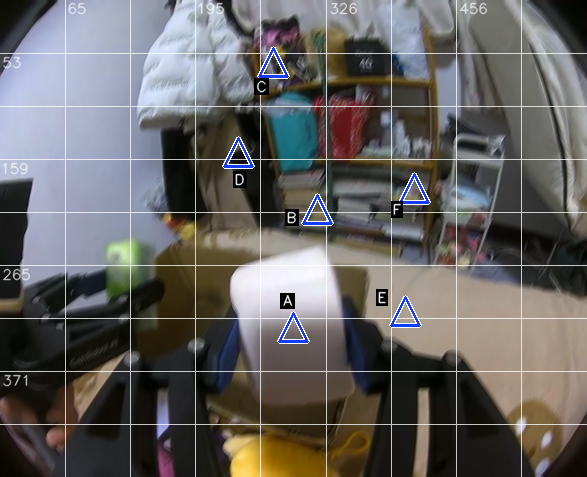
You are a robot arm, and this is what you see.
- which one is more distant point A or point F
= point F
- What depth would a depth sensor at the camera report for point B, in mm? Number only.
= 1008
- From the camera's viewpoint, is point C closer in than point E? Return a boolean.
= false
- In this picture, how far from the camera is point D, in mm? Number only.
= 975
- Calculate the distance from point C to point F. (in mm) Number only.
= 770
